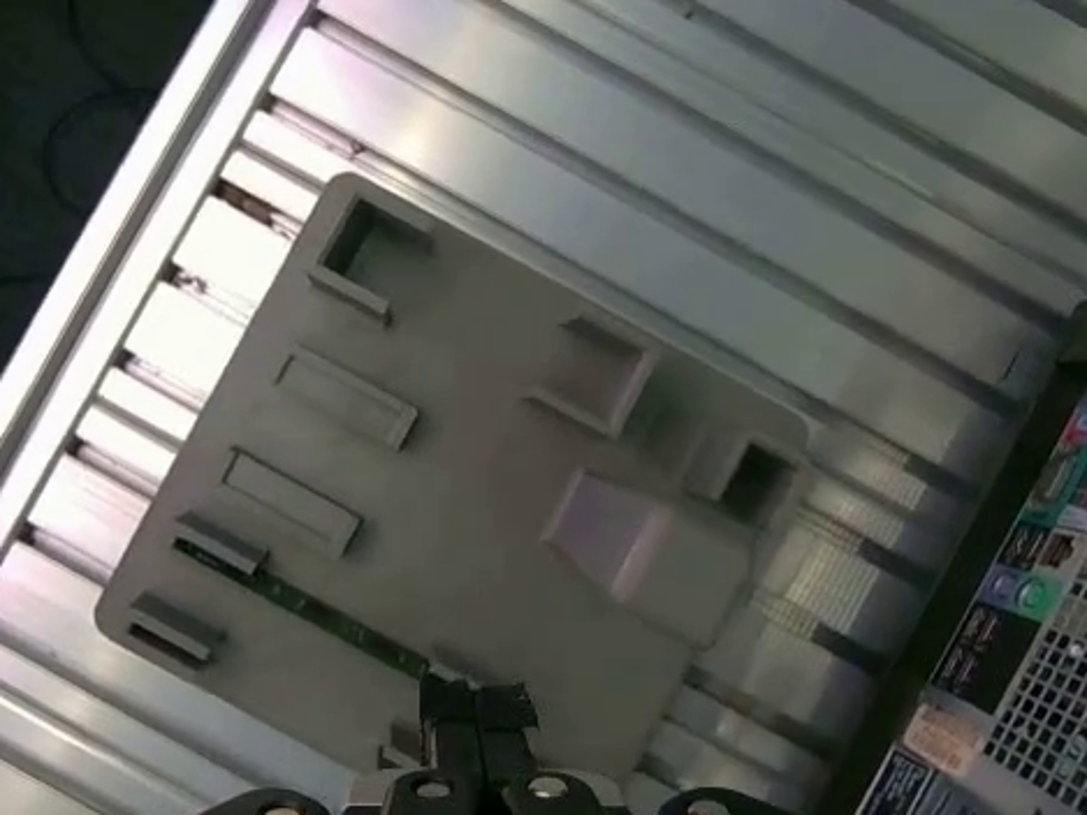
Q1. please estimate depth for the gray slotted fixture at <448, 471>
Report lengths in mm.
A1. 360 mm

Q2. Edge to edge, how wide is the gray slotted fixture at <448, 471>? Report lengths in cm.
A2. 21.6 cm

